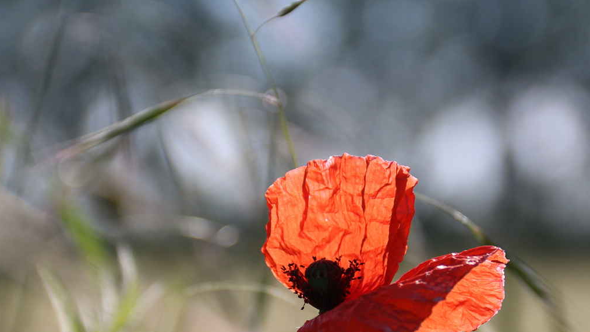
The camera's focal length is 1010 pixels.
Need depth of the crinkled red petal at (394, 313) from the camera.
Around 17.8 cm.
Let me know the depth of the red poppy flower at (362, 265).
That's 20.6 cm.
